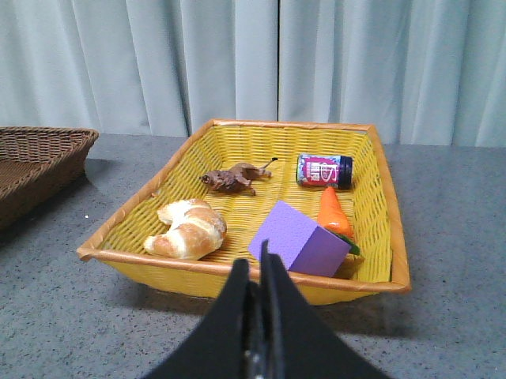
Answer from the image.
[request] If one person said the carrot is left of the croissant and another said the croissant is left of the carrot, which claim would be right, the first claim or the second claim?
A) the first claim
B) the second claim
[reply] B
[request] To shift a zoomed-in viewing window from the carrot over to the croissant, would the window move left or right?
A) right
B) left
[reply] B
